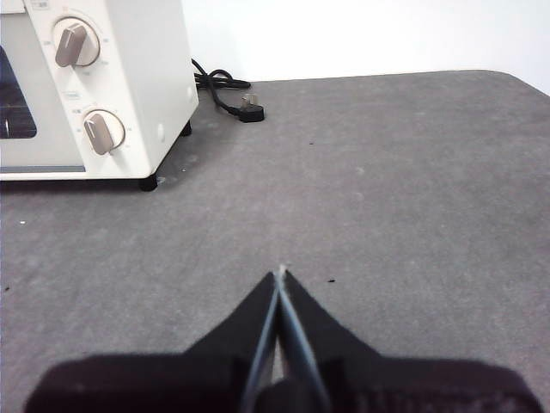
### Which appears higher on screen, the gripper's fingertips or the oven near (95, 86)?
the oven near (95, 86)

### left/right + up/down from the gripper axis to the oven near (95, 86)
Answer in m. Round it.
left: 0.15 m, then up: 0.05 m

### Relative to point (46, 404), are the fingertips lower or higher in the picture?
higher

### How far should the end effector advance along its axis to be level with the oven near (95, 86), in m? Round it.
0.22 m

